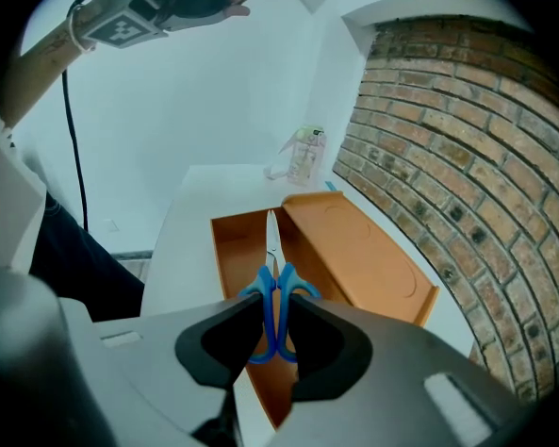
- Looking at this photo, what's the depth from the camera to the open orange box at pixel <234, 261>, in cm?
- 20.8 cm.
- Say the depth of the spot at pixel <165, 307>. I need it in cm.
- 13.8 cm.
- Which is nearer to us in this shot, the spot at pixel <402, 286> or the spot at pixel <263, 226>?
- The spot at pixel <402, 286>.
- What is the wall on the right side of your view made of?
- Brick
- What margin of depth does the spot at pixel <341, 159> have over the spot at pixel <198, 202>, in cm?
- 28.0 cm.
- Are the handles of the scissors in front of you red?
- No, the scissors' handles are blue.
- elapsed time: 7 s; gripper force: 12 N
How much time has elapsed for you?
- 7 s
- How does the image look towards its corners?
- Dark and vignetted
